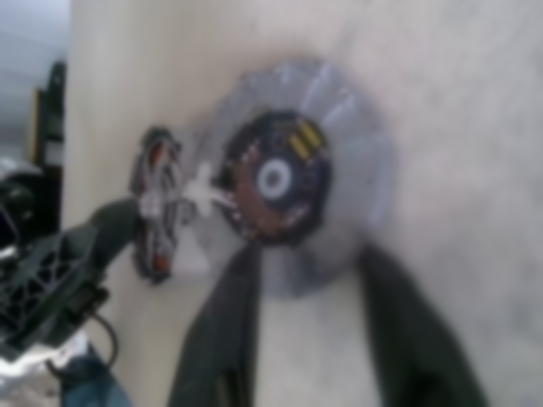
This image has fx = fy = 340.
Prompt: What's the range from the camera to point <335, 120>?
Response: around 11.0 centimeters

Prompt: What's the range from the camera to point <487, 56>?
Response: around 9.3 centimeters

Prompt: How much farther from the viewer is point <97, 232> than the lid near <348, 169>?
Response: around 5.9 centimeters

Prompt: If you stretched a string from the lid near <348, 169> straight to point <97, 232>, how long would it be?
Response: around 12.7 centimeters

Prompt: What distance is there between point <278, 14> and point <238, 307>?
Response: around 14.8 centimeters

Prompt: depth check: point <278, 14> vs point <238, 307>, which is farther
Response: point <278, 14>

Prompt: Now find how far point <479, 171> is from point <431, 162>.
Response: around 1.3 centimeters

